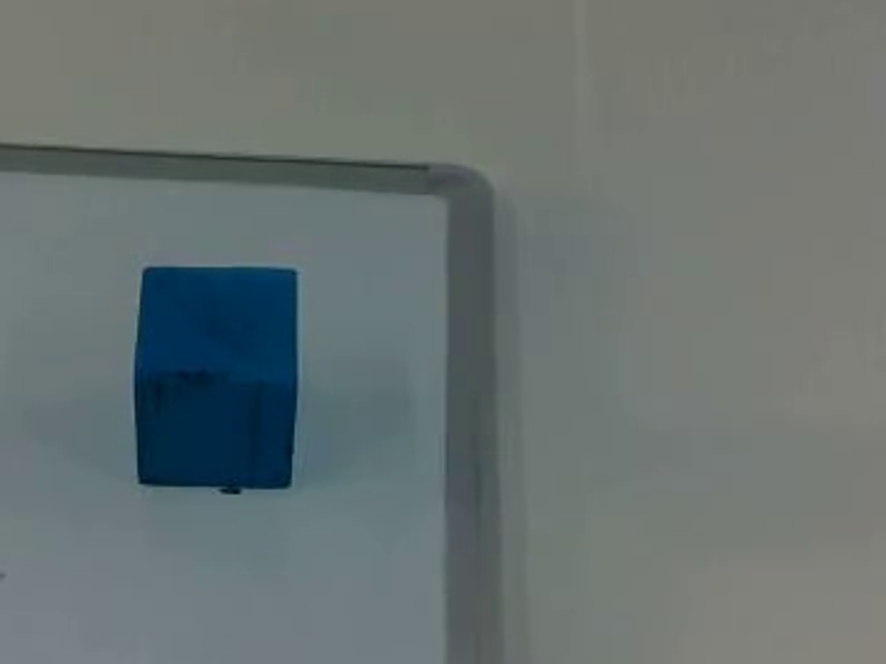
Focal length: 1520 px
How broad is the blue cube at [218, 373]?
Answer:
4.8 centimeters, roughly.
